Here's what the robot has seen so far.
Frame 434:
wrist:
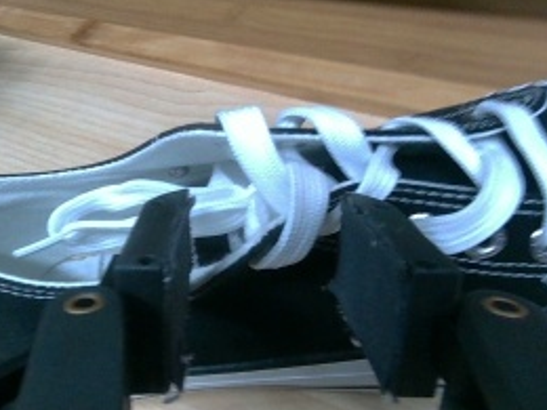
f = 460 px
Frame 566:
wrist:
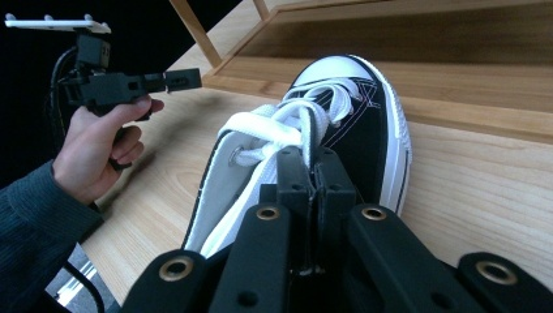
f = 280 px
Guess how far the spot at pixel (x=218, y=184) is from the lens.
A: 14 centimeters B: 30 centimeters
A
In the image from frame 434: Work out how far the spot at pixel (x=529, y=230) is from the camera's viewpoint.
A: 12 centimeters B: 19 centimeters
A
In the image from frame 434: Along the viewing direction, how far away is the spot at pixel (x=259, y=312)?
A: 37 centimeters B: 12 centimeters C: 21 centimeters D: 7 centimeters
B
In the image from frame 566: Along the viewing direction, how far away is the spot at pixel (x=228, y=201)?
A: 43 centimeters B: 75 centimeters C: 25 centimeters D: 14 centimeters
D
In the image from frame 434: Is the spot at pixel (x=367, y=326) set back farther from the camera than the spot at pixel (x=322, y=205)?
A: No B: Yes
A
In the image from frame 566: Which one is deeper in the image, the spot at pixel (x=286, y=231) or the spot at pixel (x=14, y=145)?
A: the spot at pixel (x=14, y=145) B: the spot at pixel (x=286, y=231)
A
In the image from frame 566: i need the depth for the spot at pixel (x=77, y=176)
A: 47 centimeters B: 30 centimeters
B
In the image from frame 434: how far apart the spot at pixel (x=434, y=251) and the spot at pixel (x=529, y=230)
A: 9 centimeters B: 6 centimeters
B
